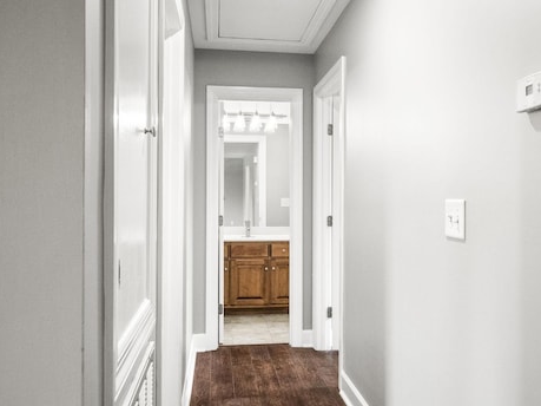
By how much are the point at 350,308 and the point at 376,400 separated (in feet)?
1.91

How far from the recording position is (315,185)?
3.93 metres

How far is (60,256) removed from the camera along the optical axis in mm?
732

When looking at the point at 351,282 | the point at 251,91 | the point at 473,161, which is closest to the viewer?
the point at 473,161

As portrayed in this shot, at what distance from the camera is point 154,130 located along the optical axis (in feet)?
4.60

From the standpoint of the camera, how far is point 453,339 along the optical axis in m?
1.68

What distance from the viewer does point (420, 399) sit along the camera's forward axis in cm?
197

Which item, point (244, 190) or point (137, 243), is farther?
point (244, 190)

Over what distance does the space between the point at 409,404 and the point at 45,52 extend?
6.28 ft

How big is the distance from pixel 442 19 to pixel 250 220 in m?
4.18

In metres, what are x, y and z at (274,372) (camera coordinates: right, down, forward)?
(0.03, 1.14, 3.47)

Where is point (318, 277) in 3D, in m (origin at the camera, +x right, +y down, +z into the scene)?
(0.38, 0.58, 3.94)

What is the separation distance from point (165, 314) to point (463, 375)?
3.59 ft

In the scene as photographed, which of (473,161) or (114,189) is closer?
(114,189)

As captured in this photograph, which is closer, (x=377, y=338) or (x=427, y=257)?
(x=427, y=257)

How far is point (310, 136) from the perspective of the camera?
397 centimetres

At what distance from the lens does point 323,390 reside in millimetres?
3162

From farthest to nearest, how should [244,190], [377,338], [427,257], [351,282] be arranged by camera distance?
1. [244,190]
2. [351,282]
3. [377,338]
4. [427,257]

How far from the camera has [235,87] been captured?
12.7 feet

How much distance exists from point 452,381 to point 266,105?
3.97 m

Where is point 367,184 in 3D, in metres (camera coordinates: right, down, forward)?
(0.51, -0.10, 2.65)

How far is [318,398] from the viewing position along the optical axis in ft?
9.98

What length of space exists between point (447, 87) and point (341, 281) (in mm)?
1722
